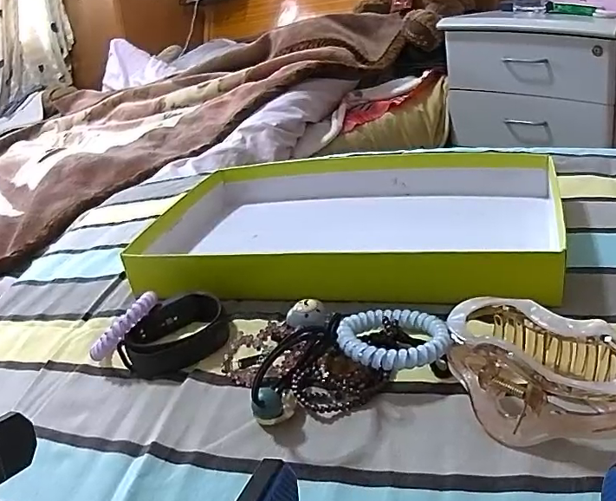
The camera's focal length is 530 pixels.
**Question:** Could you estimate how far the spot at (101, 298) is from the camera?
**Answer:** Looks like 37.7 cm.

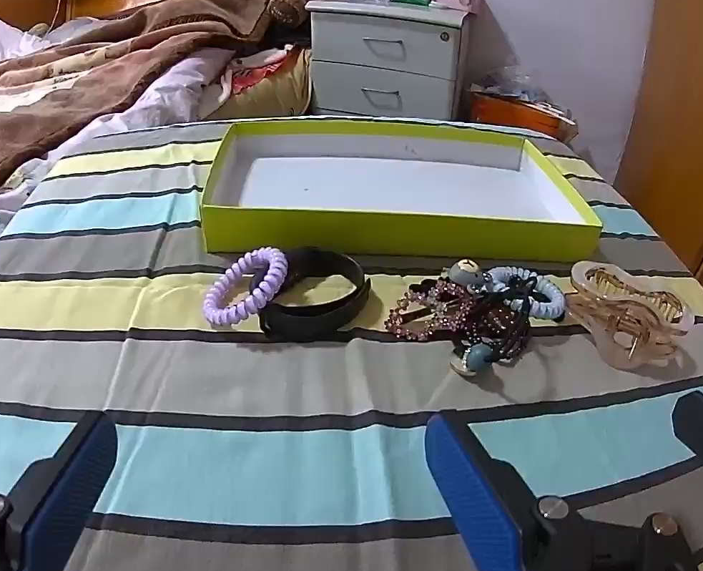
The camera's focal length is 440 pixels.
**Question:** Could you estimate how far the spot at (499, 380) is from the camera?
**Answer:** Looks like 21.5 cm.

